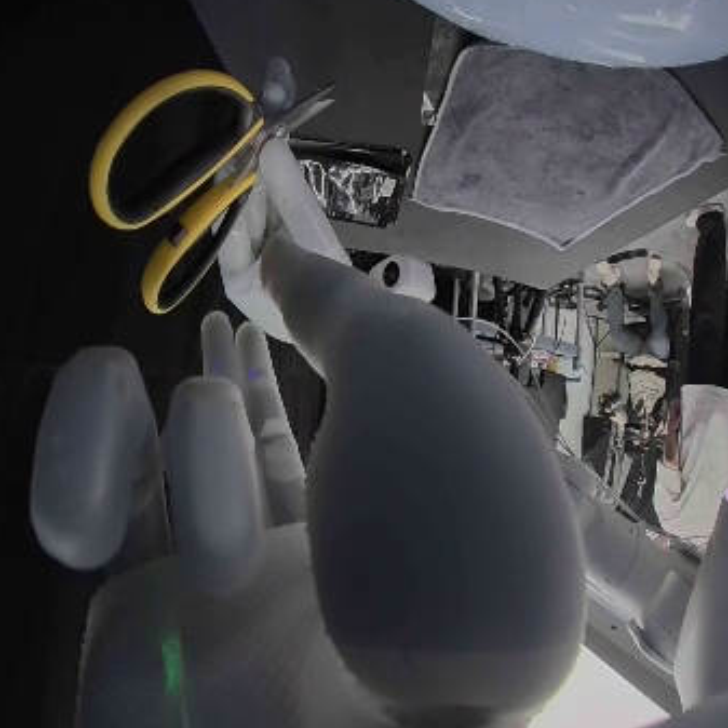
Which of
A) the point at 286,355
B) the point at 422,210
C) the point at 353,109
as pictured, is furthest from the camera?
the point at 286,355

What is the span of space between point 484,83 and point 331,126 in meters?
0.181

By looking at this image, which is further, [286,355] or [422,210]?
[286,355]

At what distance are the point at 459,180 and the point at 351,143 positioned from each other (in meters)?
0.149

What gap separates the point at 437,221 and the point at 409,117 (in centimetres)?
20.3

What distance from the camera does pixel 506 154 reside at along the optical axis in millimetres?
299

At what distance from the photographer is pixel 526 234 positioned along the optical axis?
0.445 m

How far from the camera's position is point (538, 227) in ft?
1.349

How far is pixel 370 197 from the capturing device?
40.5 centimetres

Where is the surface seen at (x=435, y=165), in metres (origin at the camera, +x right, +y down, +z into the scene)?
(0.096, -0.206, 0.345)

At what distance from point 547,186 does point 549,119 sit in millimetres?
106

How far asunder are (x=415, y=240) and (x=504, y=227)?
0.167 metres

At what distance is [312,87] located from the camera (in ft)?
0.861

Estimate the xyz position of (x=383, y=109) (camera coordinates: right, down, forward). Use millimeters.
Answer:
(28, -229, 284)

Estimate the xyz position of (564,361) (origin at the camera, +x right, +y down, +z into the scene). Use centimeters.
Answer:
(93.3, -1.8, 119.1)

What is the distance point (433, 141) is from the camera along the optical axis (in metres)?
0.309

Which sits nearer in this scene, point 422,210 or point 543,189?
point 543,189

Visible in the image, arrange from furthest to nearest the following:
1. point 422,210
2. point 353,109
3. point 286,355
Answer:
1. point 286,355
2. point 422,210
3. point 353,109

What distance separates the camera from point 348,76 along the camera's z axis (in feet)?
0.813

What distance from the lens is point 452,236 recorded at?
0.508 metres

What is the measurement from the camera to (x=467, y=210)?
41.4 cm

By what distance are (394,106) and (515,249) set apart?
33.4 centimetres

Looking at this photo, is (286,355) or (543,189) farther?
(286,355)
